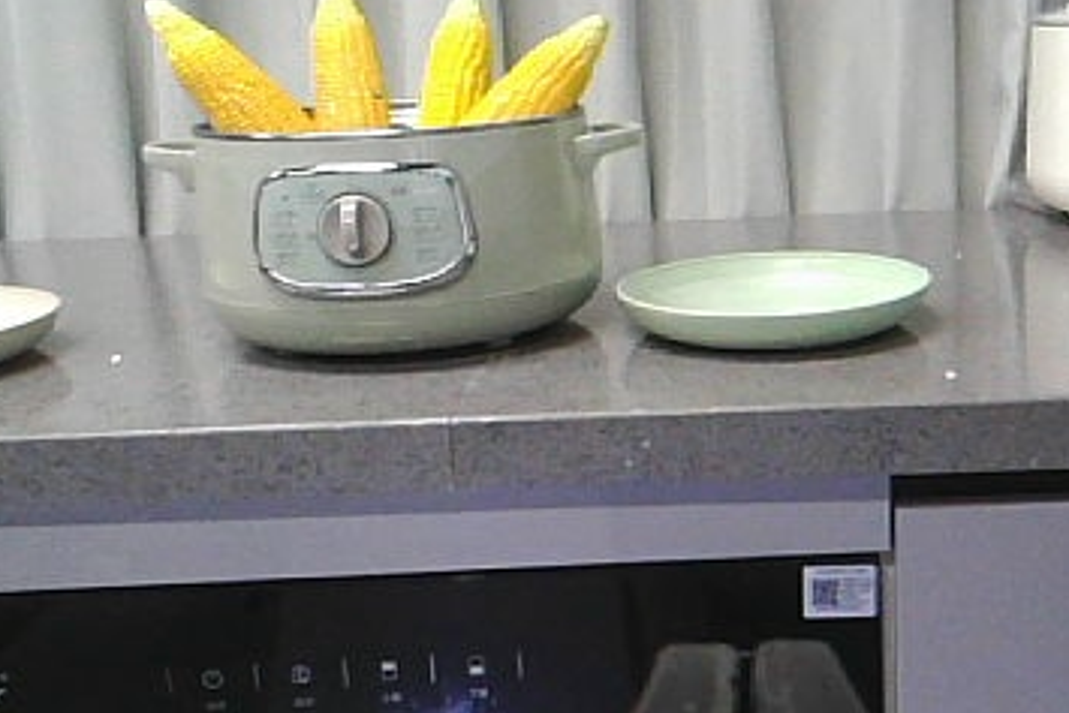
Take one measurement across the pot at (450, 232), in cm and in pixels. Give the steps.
Physical size ~ 23.3 cm
Edge pixels: (201, 244), (598, 225)
Size in pixels = sqrt((598 - 201)**2 + (244 - 225)**2) = 397 px
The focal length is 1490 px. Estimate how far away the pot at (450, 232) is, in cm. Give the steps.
Distance from the camera = focal length * physical size / size in pixels = 1490 * 23.3 / 397 = 87.4 cm
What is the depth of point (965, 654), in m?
0.81
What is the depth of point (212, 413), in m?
0.79
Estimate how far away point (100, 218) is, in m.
1.37
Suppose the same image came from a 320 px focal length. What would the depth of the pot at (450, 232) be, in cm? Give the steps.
Distance from the camera = focal length * physical size / size in pixels = 320 * 23.3 / 397 = 18.8 cm
